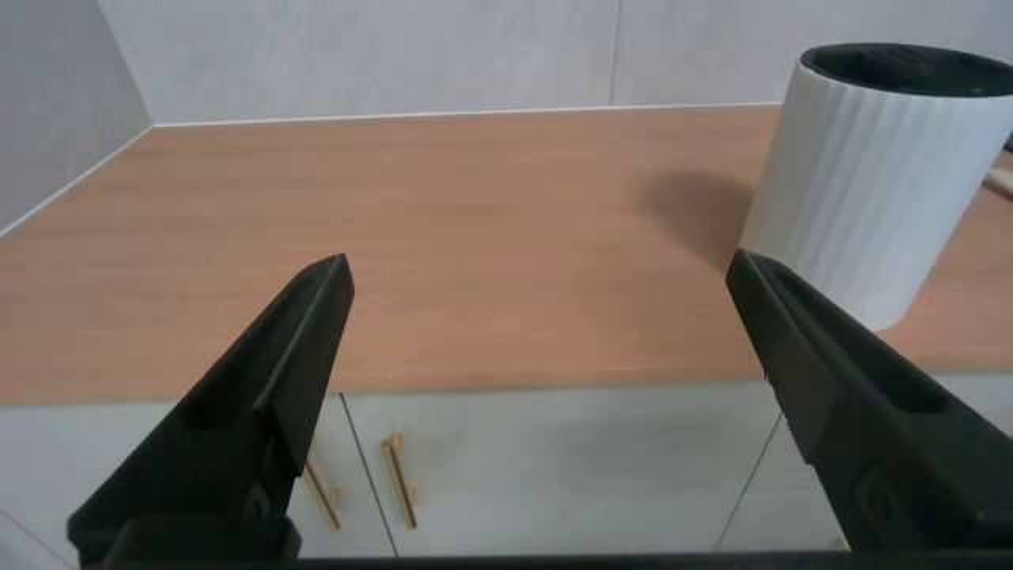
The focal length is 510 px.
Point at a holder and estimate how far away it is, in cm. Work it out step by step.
Pixel: (869, 174)
Edges: (783, 104), (963, 210)
Size in the image = √((963 − 783)² + (210 − 104)²) = 209 px
Actual size ≈ 15.0 cm
Depth = focal length × actual size ÷ size in the image = 510 × 15.0 ÷ 209 = 36.6 cm
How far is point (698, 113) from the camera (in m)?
0.88
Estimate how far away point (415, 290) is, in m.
0.49
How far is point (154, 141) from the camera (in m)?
0.81
